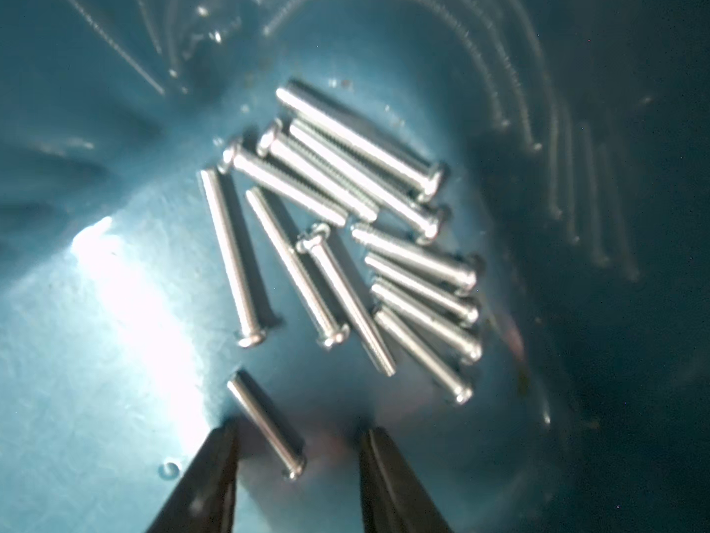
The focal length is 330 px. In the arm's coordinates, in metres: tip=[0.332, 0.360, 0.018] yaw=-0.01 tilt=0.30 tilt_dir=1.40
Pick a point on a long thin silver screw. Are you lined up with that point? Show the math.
Long thin silver screw: at (253, 331)
Where the gripper would land: (311, 438)
Offset right in the picture ≈ -0.016 m
Offset up in the picture ≈ 0.033 m
Picture right, in the arm's axes = (cos(yaw), sin(yaw)) = (cos(-0.01), sin(-0.01)) = (1.000, -0.010)
Picture up, in the arm's axes = (-sin(yaw), cos(yaw)) = (0.010, 1.000)
Move = offset right * picture right + offset up * picture up = -0.016 * (1.000, -0.010) + 0.033 * (0.010, 1.000) = (-0.016, 0.033) m
Target = tip + move = (0.332, 0.360) + (-0.016, 0.033) = (0.316, 0.393) m
Distance to move = sqrt((-0.016)^2 + 0.033^2) = 0.037 m
Lined up (within 0.02 m)? 0.037 >= 0.02, so no
